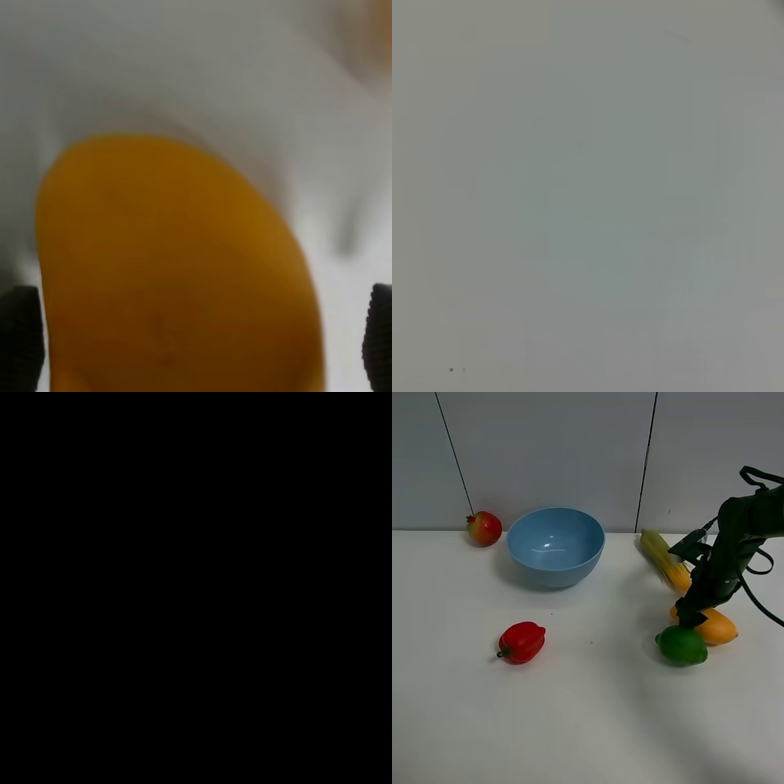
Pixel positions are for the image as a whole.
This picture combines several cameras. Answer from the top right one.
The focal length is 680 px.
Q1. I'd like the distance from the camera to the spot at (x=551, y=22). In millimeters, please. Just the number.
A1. 541

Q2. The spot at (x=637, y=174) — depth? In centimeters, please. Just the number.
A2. 43.5

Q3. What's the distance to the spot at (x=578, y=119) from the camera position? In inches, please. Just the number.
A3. 18.5

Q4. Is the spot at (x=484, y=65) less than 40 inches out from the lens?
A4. Yes.

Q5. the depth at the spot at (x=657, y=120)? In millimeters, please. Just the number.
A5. 463

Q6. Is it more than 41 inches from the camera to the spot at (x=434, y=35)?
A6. No.

